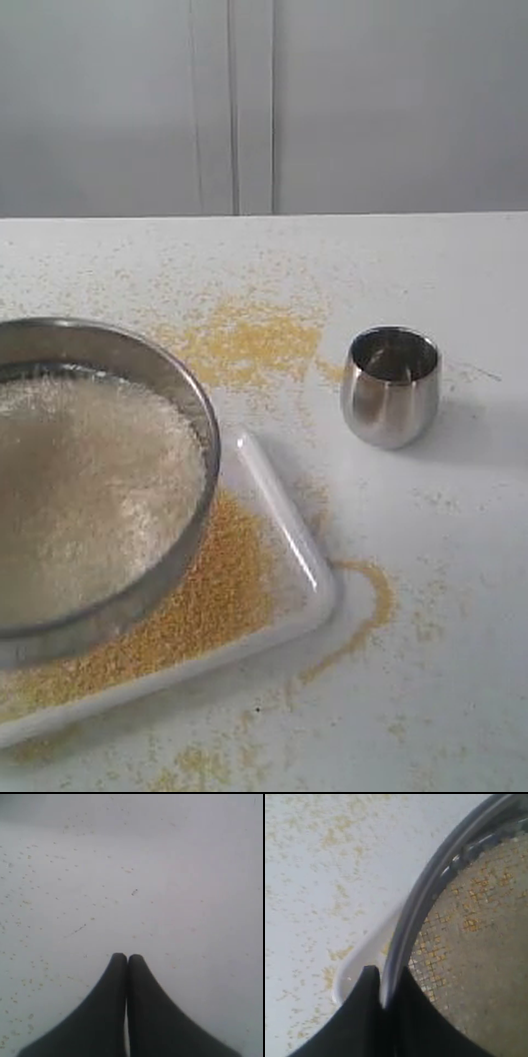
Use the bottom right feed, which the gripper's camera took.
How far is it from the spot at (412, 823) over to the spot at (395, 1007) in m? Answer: 0.210
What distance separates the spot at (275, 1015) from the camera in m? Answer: 0.239
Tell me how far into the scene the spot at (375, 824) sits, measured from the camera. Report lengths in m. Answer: 0.263
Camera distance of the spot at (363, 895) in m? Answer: 0.255
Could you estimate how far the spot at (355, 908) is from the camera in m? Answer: 0.253
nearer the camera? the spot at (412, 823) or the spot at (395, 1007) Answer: spot at (395, 1007)
